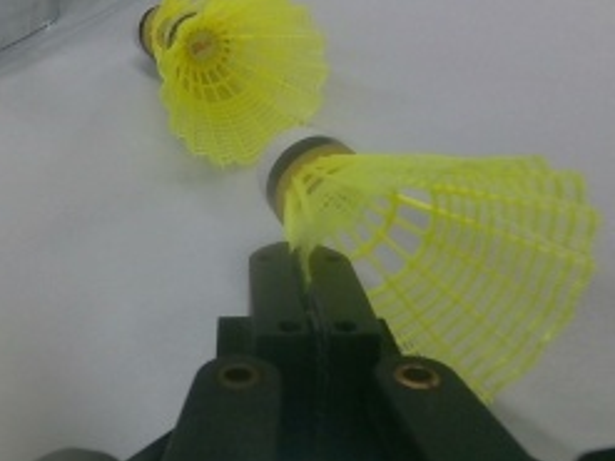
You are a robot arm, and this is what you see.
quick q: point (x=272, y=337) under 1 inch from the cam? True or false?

false

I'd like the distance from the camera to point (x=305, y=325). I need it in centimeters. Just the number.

8.4

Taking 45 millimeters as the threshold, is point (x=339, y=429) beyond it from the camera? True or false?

true

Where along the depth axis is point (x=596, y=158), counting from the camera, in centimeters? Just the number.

20.2

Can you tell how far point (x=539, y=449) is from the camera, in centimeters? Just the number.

13.7

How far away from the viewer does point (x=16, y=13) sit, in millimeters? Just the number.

321

